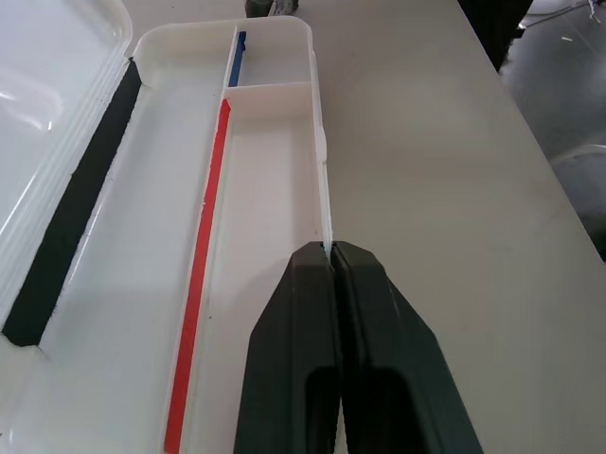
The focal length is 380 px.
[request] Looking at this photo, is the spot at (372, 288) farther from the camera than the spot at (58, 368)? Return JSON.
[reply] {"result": false}
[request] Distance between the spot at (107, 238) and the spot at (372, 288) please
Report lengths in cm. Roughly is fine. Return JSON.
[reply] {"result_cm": 10}
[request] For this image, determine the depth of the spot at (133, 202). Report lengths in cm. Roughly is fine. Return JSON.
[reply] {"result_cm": 14}
